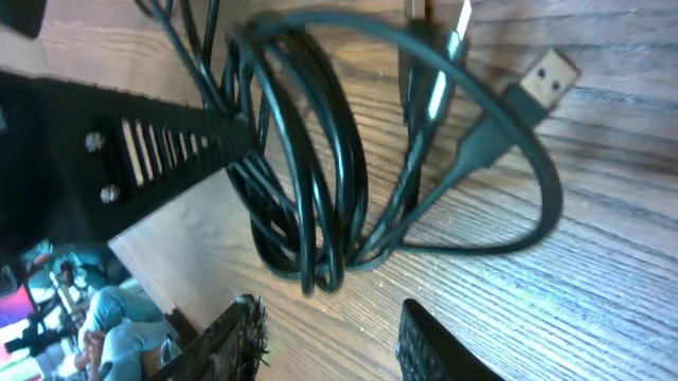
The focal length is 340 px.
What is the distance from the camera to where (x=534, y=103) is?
10.9cm

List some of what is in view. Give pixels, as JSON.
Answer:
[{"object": "coil", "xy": [307, 212]}]

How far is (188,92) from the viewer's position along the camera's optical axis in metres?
0.279

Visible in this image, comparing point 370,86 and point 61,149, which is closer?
point 61,149

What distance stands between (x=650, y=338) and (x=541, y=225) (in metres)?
0.046

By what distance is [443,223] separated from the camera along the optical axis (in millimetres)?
149

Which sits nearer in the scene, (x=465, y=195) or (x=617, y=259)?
(x=617, y=259)

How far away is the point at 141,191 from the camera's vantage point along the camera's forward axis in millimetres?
142

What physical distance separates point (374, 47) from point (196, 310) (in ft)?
1.324

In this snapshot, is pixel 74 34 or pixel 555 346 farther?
pixel 74 34

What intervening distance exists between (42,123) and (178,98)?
0.610 ft

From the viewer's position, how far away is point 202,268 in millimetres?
368

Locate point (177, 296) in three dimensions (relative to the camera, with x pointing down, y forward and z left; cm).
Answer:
(14.9, 47.0, 21.8)

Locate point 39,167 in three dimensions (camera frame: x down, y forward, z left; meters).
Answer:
(-0.008, 0.122, 0.106)

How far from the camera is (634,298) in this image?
0.357 ft

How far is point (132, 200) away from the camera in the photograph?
0.138m

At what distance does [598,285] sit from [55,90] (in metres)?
0.199

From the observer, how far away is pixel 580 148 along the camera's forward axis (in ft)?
0.351
